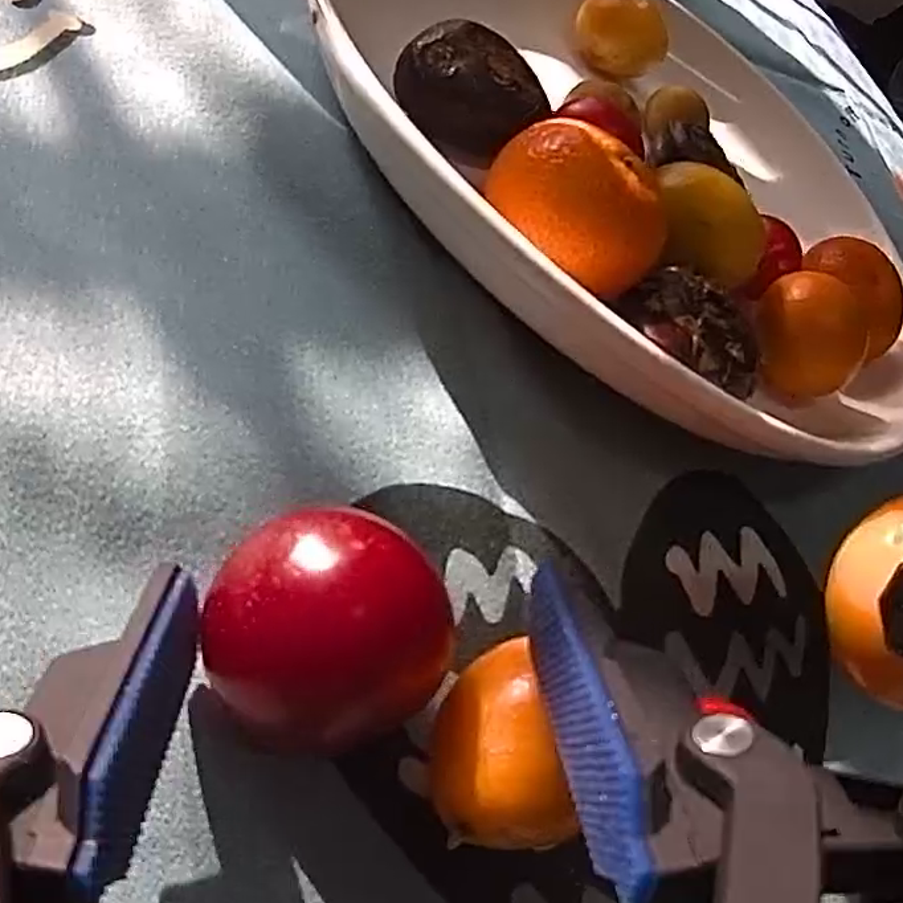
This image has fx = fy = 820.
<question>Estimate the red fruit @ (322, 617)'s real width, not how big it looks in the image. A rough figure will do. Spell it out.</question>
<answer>Four centimetres.</answer>
